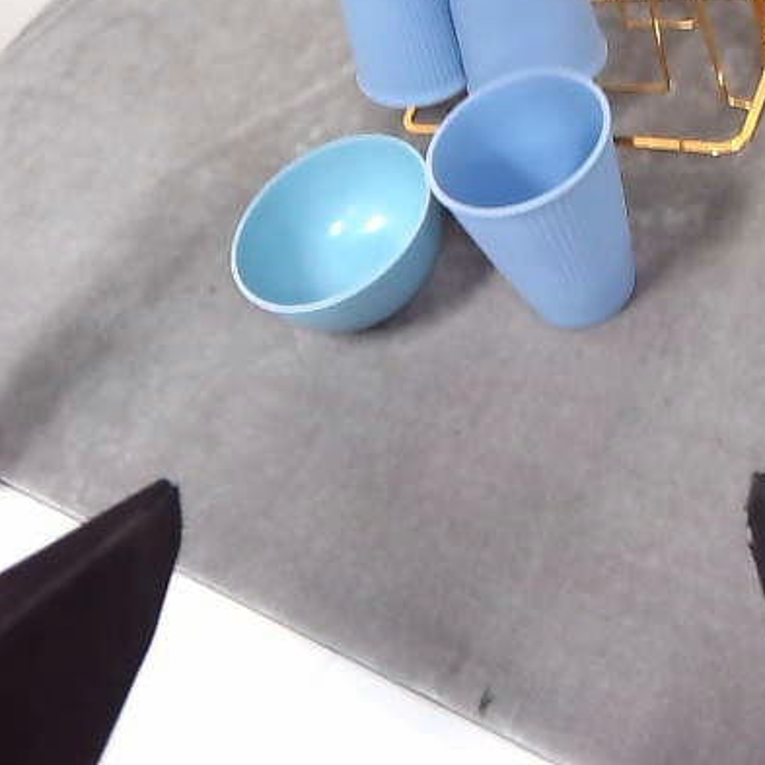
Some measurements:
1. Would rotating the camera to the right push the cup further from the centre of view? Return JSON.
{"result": "no"}
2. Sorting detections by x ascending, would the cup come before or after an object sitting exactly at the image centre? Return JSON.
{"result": "after"}
